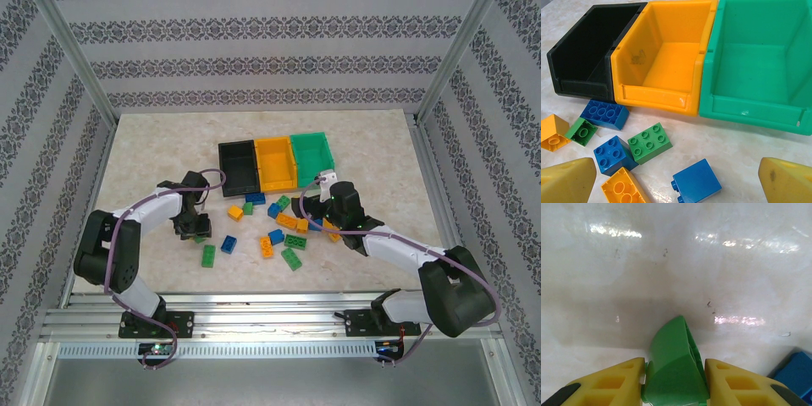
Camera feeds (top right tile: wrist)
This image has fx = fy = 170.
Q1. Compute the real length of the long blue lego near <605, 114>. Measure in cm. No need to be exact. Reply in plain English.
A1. close to 7 centimetres

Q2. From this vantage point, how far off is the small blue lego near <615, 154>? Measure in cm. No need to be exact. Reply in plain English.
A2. Approximately 19 centimetres.

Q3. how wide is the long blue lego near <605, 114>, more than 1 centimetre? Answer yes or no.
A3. yes

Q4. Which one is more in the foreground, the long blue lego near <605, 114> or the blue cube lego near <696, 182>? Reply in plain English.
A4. The blue cube lego is closest.

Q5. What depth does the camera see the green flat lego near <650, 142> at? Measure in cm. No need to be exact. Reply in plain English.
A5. It's about 20 centimetres away.

